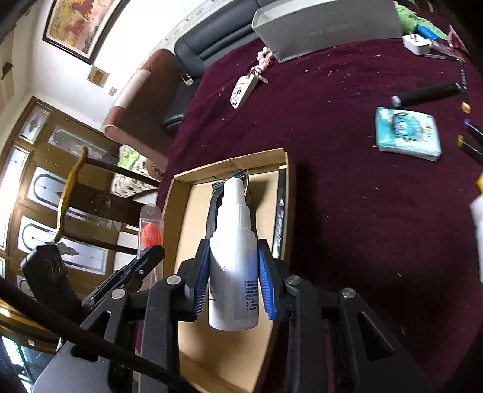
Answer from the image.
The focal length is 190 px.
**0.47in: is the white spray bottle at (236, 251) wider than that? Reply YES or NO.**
YES

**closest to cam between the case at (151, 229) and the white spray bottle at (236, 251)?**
the white spray bottle

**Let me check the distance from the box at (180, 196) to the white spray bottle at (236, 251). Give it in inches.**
9.1in

